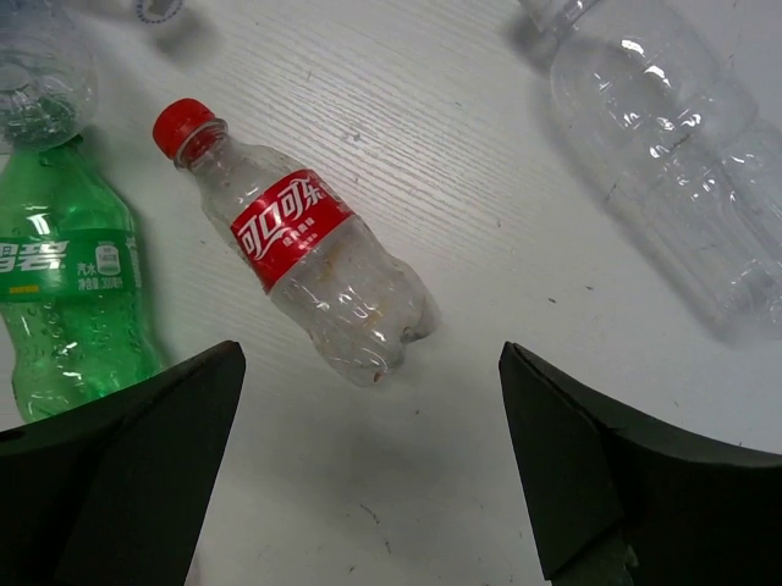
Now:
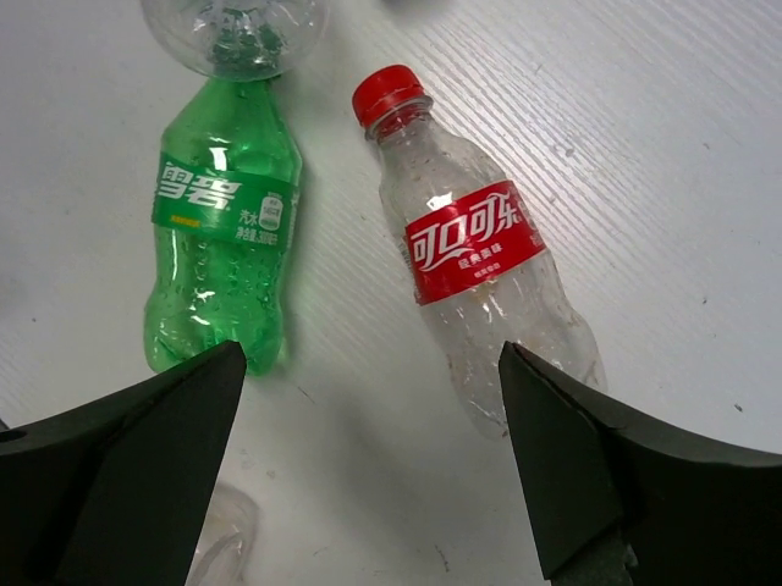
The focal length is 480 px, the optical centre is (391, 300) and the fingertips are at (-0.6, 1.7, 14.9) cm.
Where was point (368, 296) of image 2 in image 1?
[229, 308]
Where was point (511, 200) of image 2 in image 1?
[312, 183]
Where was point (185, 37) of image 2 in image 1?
out of view
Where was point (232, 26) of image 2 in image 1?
[11, 105]
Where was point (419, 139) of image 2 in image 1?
[225, 157]
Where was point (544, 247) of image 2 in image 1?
[352, 213]
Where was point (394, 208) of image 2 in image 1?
[216, 216]
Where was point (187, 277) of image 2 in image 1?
[45, 340]
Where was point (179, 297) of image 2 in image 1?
[43, 360]
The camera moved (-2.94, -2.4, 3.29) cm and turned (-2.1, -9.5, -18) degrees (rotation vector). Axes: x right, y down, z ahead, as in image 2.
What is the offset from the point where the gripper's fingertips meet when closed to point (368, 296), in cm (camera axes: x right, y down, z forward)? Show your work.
Match in image 1: (229, 308)
Lens distortion: small
With the camera's turn undone = (229, 308) rotated by (2.1, 9.5, 18) degrees = (320, 254)
Parallax in x = 320 − 368 = -48 px
Pixels from centre = 320 − 391 = -71 px
Depth = (focal length × move right − pixels from centre × move ahead) ÷ parallax = (480 × (-2.94) − (-71) × 3.29) ÷ (-48) = (-1411.2 − (-233.59)) ÷ (-48) = -1177.61 ÷ (-48) = 24.5 cm
Right of the camera = (x − centre x) × depth ÷ focal length = (368 − 391) × 24.5 ÷ 480 = -1.2 cm
Down from the camera = (y − centre y) × depth ÷ focal length = (296 − 300) × 24.5 ÷ 480 = -0.2 cm
From the fingertips = (right, down, depth) − fingertips = (-1.2, -0.2, 24.5) − (-0.6, 1.7, 14.9) = (-0.6, -1.9, 9.6) cm
Between the fingers? no
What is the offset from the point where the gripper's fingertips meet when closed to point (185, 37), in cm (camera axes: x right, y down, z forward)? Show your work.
Match in image 1: out of view, so can't triangulate
Depth by eye ≈ 17.2 cm
Right of the camera ≈ -7.5 cm
Down from the camera ≈ -9.6 cm
From the fingertips = (right, down, depth) − fingertips = (-7.5, -9.6, 17.2) − (-0.6, 1.7, 14.9) = (-6.9, -11.3, 2.3) cm
Between the fingers? no
